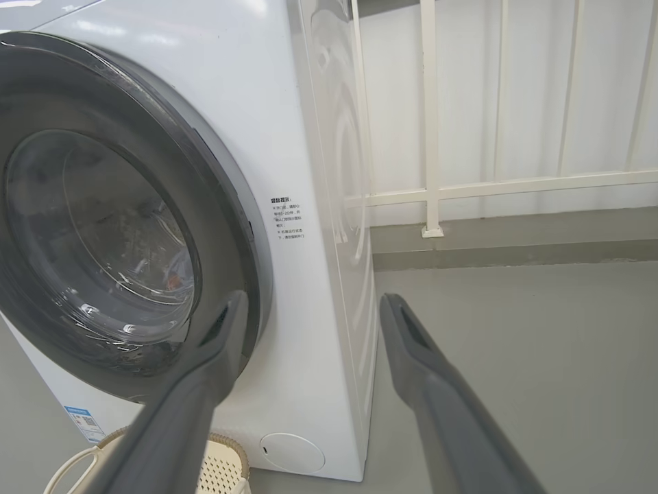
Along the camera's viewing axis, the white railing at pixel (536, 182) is 99.2 cm out.
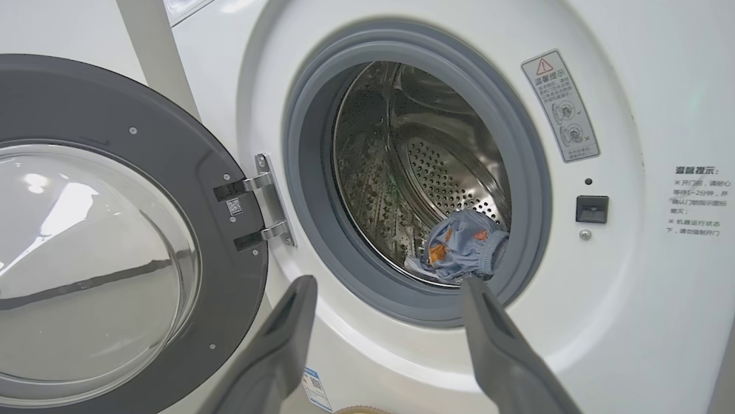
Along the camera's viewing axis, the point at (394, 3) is 29.7 cm out.
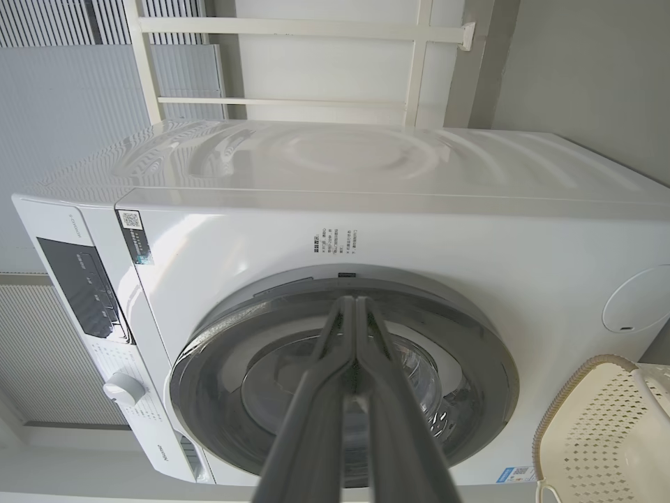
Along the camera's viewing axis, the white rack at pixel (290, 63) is 96.7 cm out.
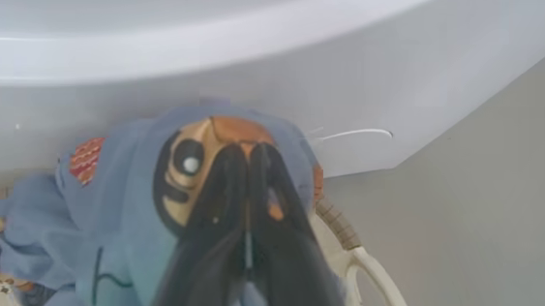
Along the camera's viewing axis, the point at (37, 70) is 17.6 cm out.
